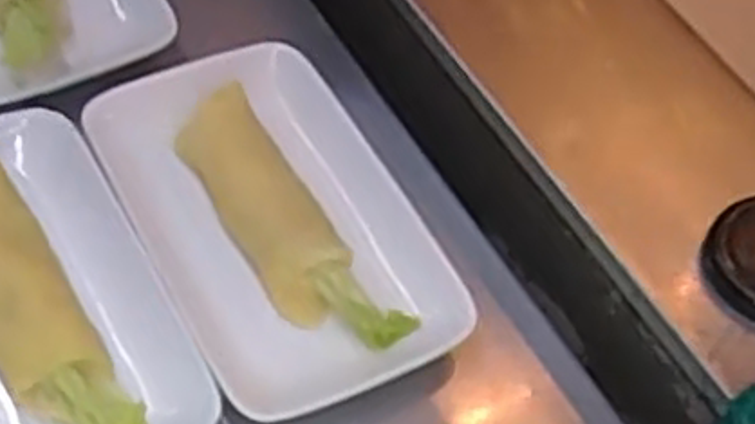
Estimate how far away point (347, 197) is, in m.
0.584
